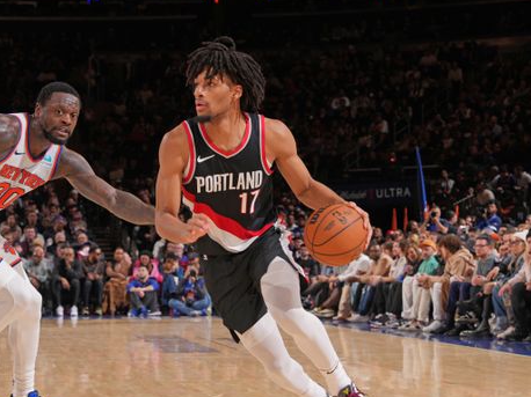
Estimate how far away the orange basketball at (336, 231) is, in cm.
458.6
